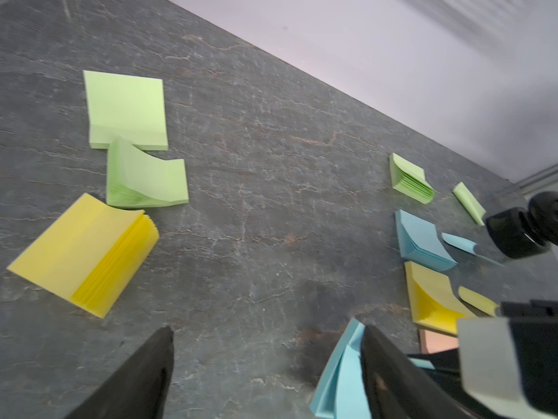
> What's the distance to pixel x=90, y=108 from the camera position? Roughly is fine. Answer in a sentence.
From the viewpoint of this photo, pixel x=90, y=108 is 24 cm away.
> How far from the camera would you say pixel x=171, y=94 is? Roughly is fine. Answer in a sentence.
The depth of pixel x=171, y=94 is 31 cm.
> For this photo, is pixel x=72, y=364 or pixel x=234, y=139 closer to the camera? Answer in a sentence.
The nearer to the camera, of pixel x=72, y=364 and pixel x=234, y=139, is pixel x=72, y=364.
> Pixel x=101, y=226 and pixel x=171, y=111: how much farther off is the second one? Roughly is fine. Answer in a sentence.
In this image, pixel x=171, y=111 is behind pixel x=101, y=226 by roughly 11 cm.
> What is the distance between the camera and pixel x=360, y=196? Roughly is fine. Answer in a sentence.
The z-distance from the camera to pixel x=360, y=196 is 39 cm.
> dist pixel x=90, y=108 to pixel x=101, y=226? Roughly is fine. Answer in a sentence.
Between pixel x=90, y=108 and pixel x=101, y=226, the distance is 14 cm.
